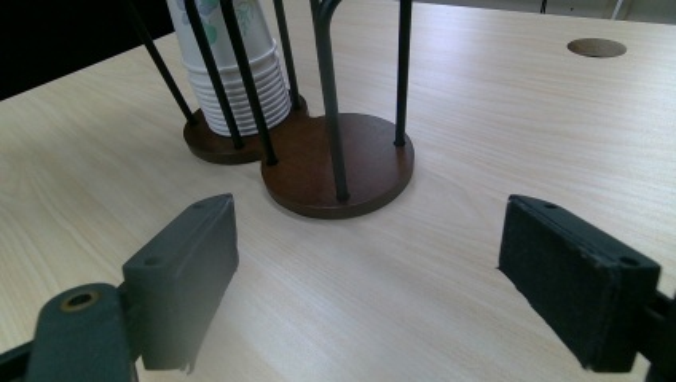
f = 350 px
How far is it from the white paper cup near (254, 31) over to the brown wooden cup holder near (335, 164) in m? roughly 0.119 m
